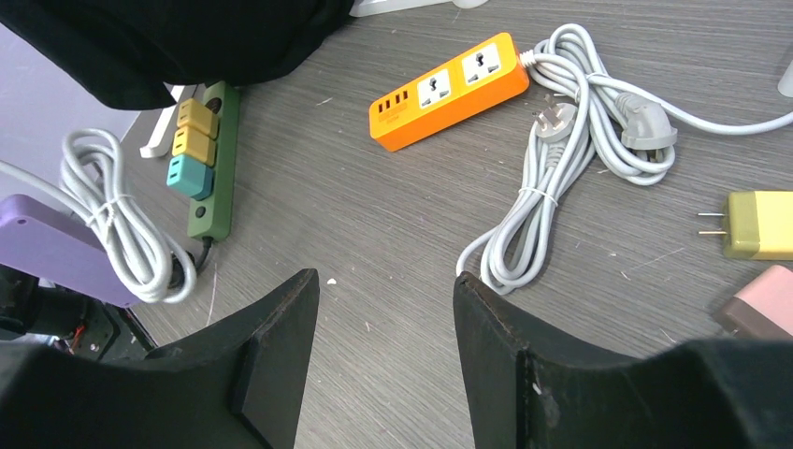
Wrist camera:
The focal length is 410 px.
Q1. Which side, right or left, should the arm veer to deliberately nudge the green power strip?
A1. left

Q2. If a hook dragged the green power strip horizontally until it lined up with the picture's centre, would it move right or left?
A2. right

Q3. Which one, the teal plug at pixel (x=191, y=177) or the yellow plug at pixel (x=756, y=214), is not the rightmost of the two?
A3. the teal plug

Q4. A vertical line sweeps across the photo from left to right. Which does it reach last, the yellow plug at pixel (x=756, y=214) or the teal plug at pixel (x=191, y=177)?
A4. the yellow plug

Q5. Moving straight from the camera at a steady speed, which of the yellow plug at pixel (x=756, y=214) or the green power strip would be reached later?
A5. the green power strip

